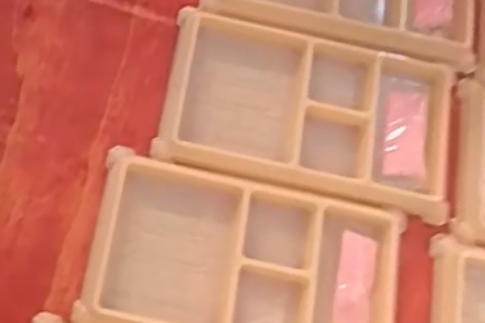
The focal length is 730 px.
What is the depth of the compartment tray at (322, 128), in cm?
34.5
